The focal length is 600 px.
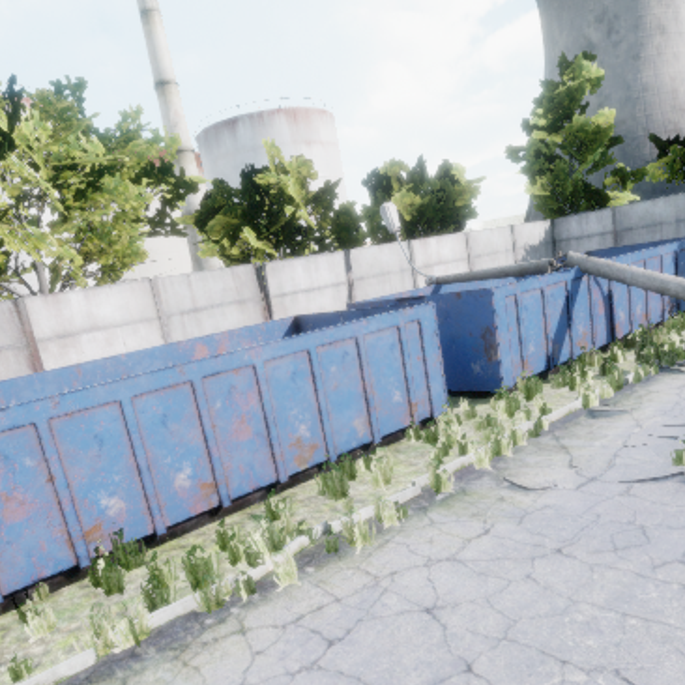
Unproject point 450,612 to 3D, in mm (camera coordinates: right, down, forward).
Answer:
(973, 2450, 5116)

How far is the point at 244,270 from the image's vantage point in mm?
16713

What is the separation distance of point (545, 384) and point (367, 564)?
8.10 m

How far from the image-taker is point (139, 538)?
24.6 ft

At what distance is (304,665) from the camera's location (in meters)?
4.72

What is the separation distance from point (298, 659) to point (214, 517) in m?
3.82

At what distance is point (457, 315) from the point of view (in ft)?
41.8

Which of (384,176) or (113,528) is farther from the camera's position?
(384,176)

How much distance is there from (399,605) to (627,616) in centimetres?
197

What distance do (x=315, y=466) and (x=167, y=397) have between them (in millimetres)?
2800

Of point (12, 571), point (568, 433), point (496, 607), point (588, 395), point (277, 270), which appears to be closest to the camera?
point (496, 607)

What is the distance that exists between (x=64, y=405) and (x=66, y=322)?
7.44 meters

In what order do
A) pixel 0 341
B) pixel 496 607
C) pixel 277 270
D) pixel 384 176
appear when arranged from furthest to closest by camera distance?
pixel 384 176, pixel 277 270, pixel 0 341, pixel 496 607

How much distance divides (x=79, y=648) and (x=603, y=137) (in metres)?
27.1

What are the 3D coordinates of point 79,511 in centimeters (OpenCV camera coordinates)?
(-318, 207, 706)

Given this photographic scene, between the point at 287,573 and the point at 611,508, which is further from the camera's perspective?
the point at 611,508

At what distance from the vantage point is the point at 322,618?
5.38 meters

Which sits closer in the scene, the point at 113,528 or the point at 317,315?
the point at 113,528

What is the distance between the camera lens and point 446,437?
32.0 ft

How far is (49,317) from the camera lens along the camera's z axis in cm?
1351

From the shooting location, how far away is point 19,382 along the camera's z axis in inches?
416

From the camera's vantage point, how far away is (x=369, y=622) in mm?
5183

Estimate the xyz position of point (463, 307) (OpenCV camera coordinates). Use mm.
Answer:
(2506, -652, 12609)
